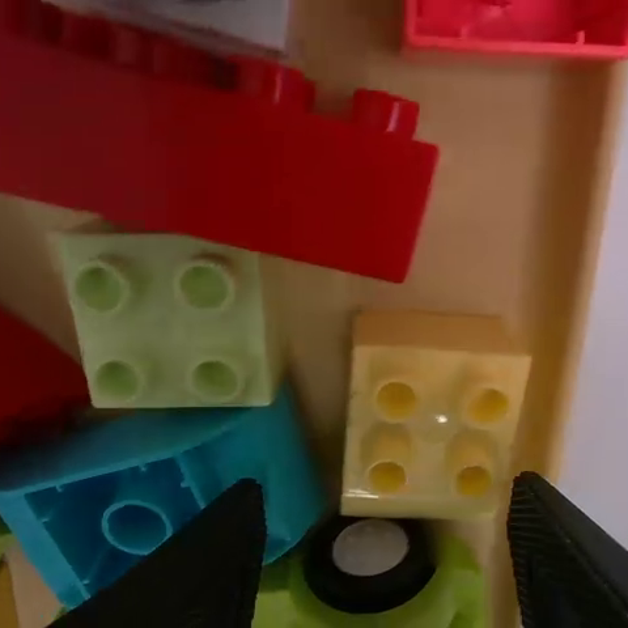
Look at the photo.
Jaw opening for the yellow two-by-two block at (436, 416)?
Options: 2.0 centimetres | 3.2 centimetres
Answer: 3.2 centimetres
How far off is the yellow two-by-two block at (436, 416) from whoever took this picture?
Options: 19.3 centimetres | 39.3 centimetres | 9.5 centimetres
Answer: 9.5 centimetres
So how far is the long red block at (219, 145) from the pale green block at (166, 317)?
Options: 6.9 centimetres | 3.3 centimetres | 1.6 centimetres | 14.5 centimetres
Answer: 3.3 centimetres
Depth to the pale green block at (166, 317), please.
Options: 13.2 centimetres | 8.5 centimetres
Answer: 8.5 centimetres
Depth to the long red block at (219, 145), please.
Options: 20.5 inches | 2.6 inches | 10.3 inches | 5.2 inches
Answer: 2.6 inches
